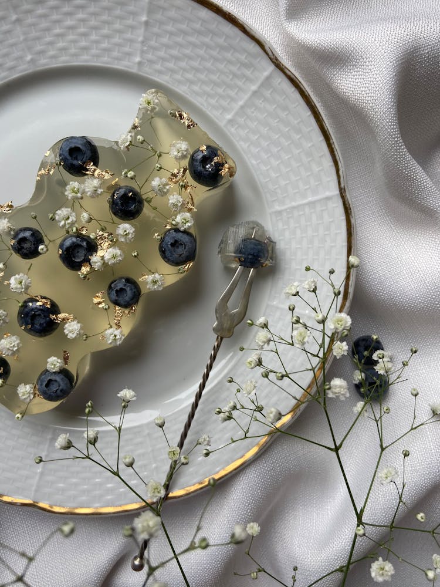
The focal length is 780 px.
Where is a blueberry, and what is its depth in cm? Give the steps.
Location: (38, 316)
Opposite edges: (18, 322), (59, 309)
Size in the image = sqrt((59 - 18)**2 + (322 - 309)**2) = 43 px
Real size ~ 1.6 cm
Distance = focal length * real size / size in the image = 780 * 1.6 / 43 = 29.0 cm
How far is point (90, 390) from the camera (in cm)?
31.2
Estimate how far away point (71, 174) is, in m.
0.291
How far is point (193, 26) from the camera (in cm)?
29.6
